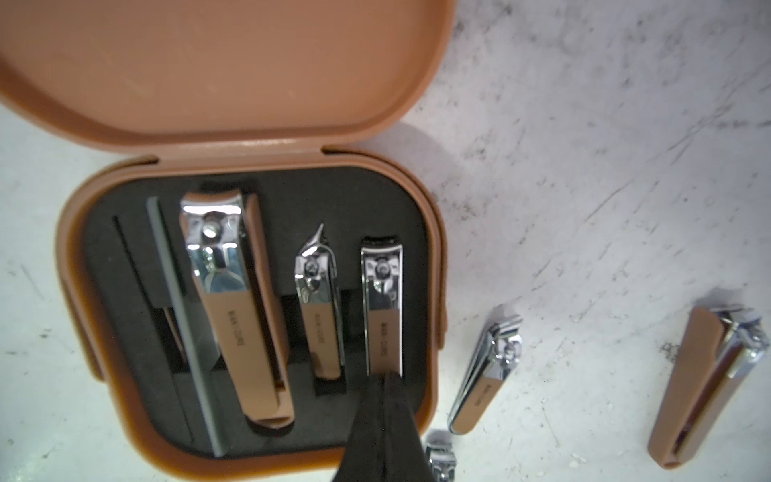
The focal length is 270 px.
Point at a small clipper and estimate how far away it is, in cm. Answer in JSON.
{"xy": [381, 300], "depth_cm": 8.7}
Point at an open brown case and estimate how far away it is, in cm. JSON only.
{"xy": [68, 270], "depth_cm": 7.5}
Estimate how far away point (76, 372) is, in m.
0.104
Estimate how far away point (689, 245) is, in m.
0.113
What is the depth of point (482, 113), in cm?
9.2
